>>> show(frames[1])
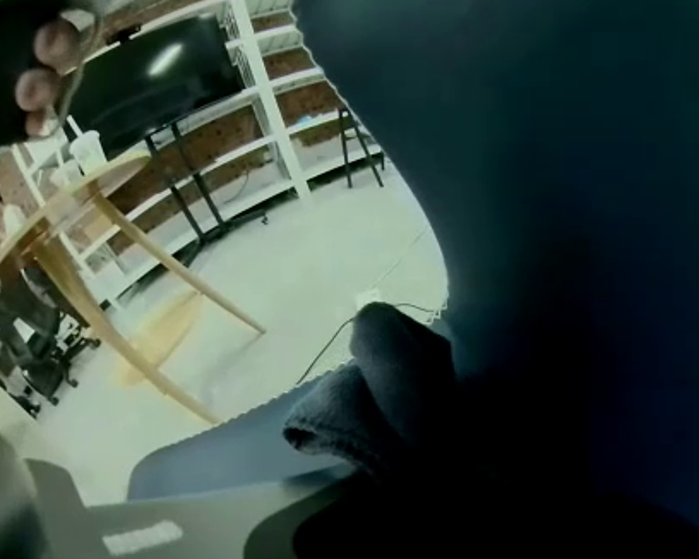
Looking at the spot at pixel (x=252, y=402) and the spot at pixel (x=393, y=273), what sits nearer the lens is the spot at pixel (x=252, y=402).
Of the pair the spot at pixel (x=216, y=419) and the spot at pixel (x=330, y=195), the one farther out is the spot at pixel (x=330, y=195).
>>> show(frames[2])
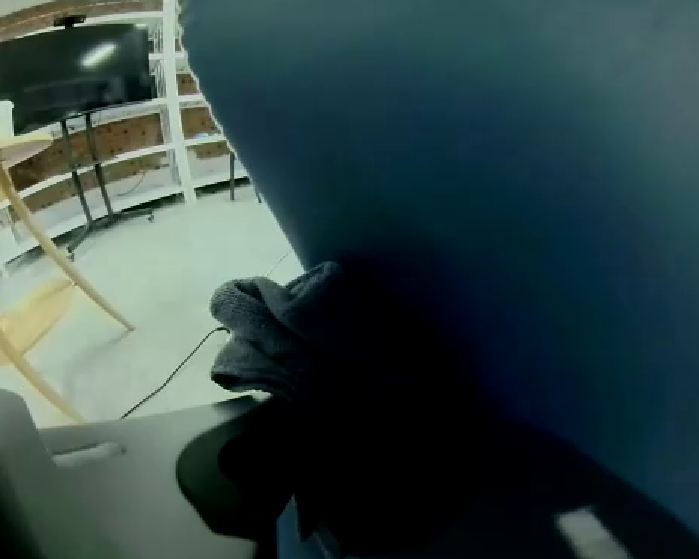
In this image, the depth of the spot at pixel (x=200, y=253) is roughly 1128 millimetres.
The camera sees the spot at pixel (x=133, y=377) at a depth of 512 millimetres.
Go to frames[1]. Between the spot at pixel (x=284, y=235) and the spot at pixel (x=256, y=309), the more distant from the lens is the spot at pixel (x=284, y=235).
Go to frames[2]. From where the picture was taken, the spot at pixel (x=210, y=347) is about 651 millimetres away.
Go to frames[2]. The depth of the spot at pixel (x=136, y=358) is 567 millimetres.
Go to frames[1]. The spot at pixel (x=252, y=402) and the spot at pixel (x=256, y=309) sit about 489 millimetres from each other.
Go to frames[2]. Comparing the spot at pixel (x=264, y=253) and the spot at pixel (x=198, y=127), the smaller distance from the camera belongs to the spot at pixel (x=264, y=253).
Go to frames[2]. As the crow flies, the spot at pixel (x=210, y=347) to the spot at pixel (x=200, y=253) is 713 millimetres.
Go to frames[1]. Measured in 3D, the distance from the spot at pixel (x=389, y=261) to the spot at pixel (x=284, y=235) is 922 millimetres.
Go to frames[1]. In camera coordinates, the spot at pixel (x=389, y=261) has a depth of 1128 millimetres.
